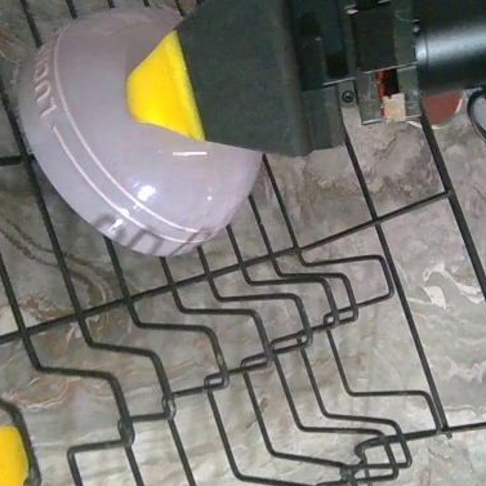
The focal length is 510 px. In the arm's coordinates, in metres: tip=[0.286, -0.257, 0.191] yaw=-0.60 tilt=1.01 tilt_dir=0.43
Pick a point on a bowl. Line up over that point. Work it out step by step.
Bowl: pixel (159, 191)
Where the gripper would land: (15, 458)
Error right in the image ≈ 0.018 m
Error up in the image ≈ 0.103 m
Image right, in the arm's axes = (cos(yaw), sin(yaw)) = (cos(-0.60), sin(-0.60)) = (0.825, -0.565)
Image up, in the arm's axes = (-sin(yaw), cos(yaw)) = (0.565, 0.825)
Move = error right × image right + error up × image up = 0.018 × (0.825, -0.565) + 0.103 × (0.565, 0.825) = (0.073, 0.075) m
Goal = tip + move = (0.286, -0.257) + (0.073, 0.075) = (0.359, -0.182) m
Distance to move = √(0.073² + 0.075²) = 0.105 m
Lined up before the move (within 0.02 m)? 0.105 ≥ 0.02, so no
